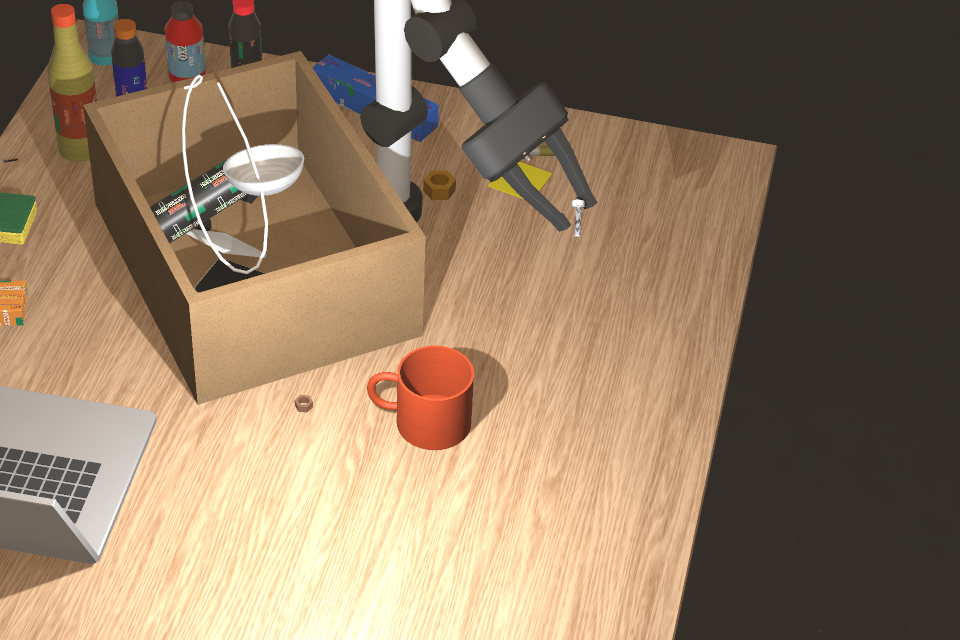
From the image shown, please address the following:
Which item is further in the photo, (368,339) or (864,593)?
(864,593)

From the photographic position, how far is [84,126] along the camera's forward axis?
2.699m

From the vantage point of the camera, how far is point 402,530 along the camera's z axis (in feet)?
7.530

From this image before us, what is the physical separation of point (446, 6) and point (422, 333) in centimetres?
41.9

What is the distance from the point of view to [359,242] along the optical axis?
2.610 m

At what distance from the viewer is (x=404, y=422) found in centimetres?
237.6

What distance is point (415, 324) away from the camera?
250.2 centimetres

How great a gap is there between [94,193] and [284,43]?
1465 mm

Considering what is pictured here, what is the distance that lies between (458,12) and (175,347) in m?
0.535

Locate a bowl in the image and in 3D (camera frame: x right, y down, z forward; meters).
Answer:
(269, 168), at (-0.269, -0.194, 2.551)

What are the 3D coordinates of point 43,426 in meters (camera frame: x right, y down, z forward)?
(-0.519, 0.127, 2.371)

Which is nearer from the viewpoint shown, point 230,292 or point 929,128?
point 230,292

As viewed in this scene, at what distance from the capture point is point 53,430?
2367 millimetres

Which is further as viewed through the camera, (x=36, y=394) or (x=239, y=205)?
(x=239, y=205)

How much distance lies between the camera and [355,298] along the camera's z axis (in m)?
2.422

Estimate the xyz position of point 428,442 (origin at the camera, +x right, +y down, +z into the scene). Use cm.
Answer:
(-6.1, 14.6, 237.6)

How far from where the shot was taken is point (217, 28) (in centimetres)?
409.2

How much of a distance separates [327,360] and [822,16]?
2078 mm
